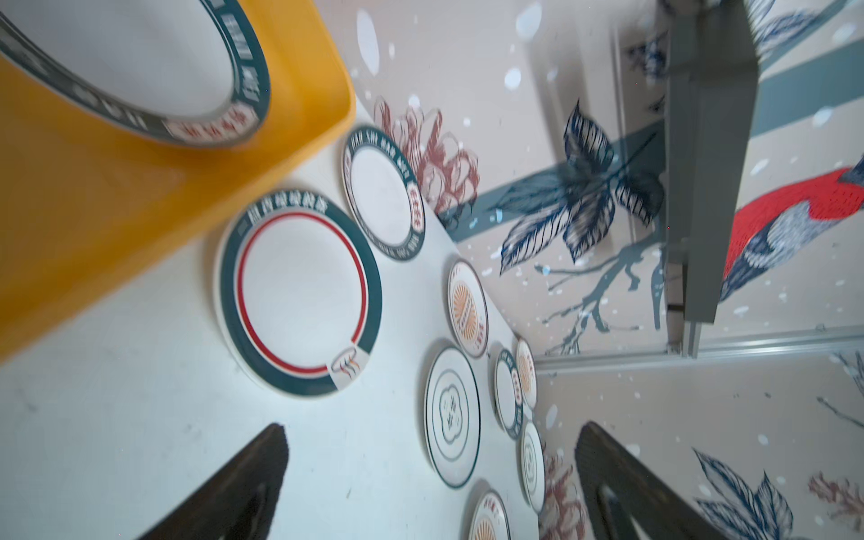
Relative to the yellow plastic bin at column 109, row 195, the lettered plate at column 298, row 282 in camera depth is farther.
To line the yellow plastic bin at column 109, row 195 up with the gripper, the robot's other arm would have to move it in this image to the right.
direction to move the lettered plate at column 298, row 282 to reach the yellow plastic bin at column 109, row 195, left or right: left
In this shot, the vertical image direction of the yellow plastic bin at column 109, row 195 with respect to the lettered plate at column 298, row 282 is up.
